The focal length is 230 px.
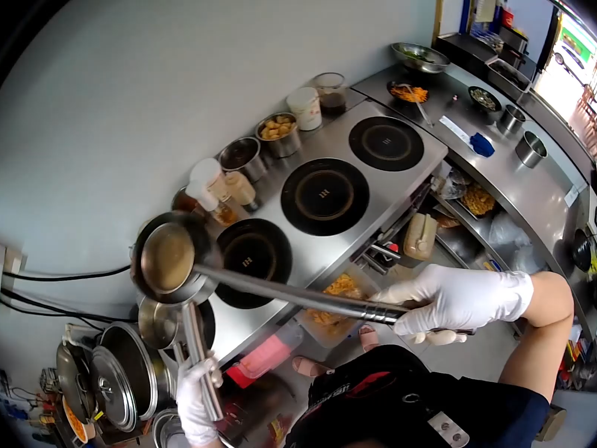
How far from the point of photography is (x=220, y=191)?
75.5 centimetres

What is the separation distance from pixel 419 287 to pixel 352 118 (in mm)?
865

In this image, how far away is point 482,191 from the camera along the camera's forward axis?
0.77 meters

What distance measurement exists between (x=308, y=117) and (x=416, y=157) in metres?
0.42

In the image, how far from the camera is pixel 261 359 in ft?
2.60

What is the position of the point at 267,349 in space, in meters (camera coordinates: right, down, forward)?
(-0.124, 0.488, 0.800)

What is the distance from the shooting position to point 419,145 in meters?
0.73

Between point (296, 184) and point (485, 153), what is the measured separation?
788 mm

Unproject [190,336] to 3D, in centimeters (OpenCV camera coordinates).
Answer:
(-20.2, 20.4, 35.2)

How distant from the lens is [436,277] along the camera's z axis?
0.553 feet

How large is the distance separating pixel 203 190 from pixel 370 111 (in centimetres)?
76.0

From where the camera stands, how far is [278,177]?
0.87 meters

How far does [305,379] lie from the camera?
1165 millimetres

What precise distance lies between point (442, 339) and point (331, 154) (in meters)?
0.74

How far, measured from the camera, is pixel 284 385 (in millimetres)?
1095

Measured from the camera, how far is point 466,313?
138 millimetres

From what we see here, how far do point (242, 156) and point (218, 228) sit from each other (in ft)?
0.89

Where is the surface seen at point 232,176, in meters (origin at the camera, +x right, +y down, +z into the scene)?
(-0.182, -0.133, 0.611)
